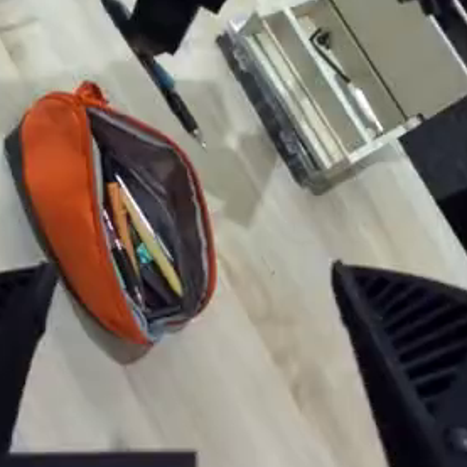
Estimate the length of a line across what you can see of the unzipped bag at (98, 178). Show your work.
Actual size ≈ 21.9 cm
Endpoints: (45, 95), (189, 319)
Size in pixels = √((189 − 45)² + (319 − 95)²) = 266 px
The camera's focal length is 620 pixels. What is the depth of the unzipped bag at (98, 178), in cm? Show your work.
Distance = focal length × actual size / size in pixels = 620 × 21.9 / 266 = 51.0 cm
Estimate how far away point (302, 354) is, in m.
0.601
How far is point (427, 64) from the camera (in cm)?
62.5
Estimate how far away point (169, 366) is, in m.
0.540
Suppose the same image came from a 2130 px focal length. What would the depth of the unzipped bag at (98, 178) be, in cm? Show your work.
Distance = focal length × actual size / size in pixels = 2130 × 21.9 / 266 = 175.4 cm
